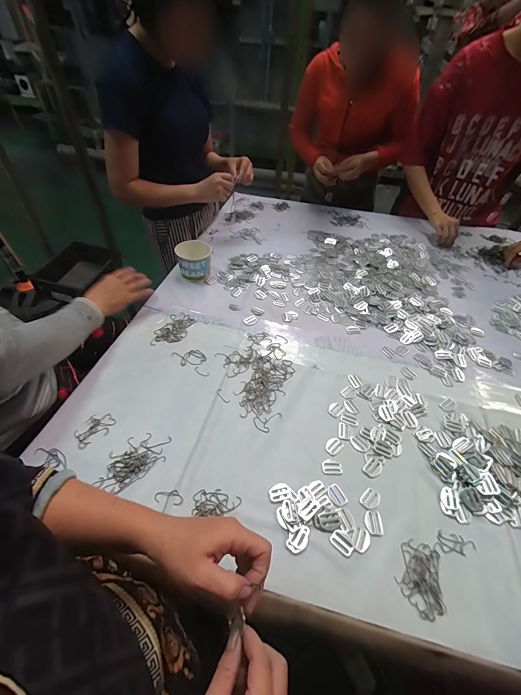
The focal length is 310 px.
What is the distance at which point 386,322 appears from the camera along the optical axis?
75.9 cm

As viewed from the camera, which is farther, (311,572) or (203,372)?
(203,372)

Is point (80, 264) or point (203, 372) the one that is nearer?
point (203, 372)

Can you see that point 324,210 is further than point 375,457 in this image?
Yes

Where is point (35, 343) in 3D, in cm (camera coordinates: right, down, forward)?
(-34.5, -0.6, 47.5)

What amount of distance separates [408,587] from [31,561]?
42.9 centimetres

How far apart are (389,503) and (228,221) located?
38.45 inches

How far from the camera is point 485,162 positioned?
1032mm

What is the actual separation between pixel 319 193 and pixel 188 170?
0.524 m

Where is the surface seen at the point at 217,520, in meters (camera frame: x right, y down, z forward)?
(-0.044, 0.176, 0.316)

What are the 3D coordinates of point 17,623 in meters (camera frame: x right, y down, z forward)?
(-0.156, 0.177, 0.199)

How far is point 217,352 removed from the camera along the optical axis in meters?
0.665

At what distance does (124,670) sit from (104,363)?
497 mm

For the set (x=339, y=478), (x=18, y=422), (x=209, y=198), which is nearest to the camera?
(x=339, y=478)

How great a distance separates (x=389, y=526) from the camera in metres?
0.450

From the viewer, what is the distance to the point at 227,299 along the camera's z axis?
80.2cm

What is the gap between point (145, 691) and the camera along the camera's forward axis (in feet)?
0.834

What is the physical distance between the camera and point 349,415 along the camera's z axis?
0.575 m

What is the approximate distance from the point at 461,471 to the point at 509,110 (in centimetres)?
117.2

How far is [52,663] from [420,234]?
128.8 cm

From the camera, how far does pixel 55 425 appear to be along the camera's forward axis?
533mm

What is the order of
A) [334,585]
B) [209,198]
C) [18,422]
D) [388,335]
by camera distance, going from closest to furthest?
[334,585]
[18,422]
[388,335]
[209,198]

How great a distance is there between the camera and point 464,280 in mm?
918
